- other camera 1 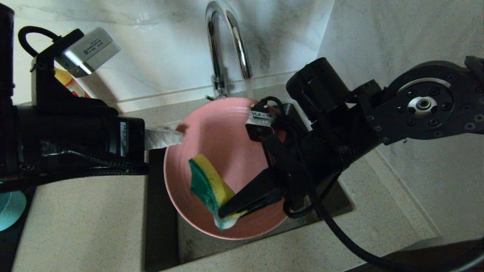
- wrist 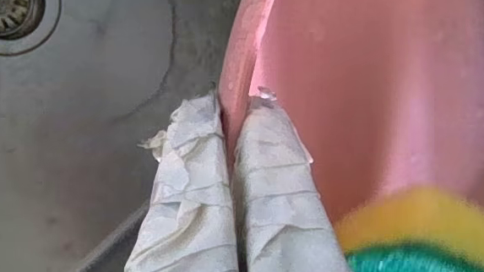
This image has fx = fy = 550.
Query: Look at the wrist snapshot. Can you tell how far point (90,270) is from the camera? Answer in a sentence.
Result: The camera is separated from point (90,270) by 543 mm.
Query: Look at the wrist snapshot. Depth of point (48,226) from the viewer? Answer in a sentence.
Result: Point (48,226) has a depth from the camera of 539 mm.
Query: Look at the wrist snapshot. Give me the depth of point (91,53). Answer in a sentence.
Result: In camera coordinates, point (91,53) has a depth of 580 mm.
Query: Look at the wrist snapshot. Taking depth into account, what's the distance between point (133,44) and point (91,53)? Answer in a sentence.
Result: Measured in 3D, the distance from point (133,44) to point (91,53) is 49 mm.
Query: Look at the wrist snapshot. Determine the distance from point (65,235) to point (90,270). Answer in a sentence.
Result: As the crow flies, point (65,235) to point (90,270) is 43 mm.
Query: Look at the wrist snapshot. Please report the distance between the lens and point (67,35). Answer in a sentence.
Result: Point (67,35) sits 570 mm from the camera.
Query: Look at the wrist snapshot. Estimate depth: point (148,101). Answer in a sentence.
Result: Point (148,101) is at a depth of 602 mm.
